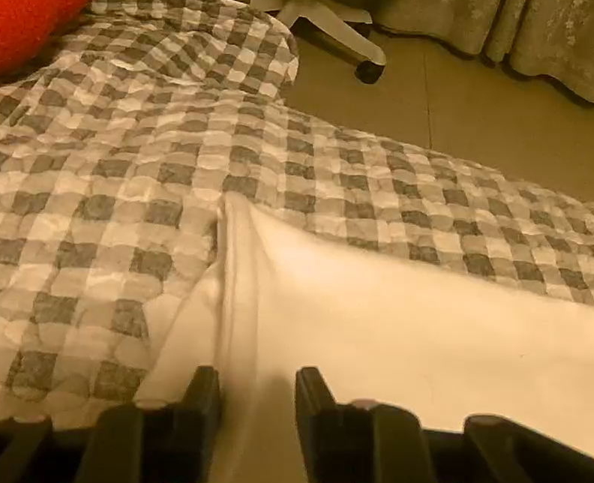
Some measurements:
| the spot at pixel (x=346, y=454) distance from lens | 9.8 centimetres |
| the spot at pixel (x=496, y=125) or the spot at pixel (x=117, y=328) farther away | the spot at pixel (x=496, y=125) |
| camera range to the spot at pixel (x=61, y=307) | 21.1 centimetres |
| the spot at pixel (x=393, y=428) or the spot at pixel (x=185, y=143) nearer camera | the spot at pixel (x=393, y=428) |
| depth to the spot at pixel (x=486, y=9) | 160.8 centimetres |
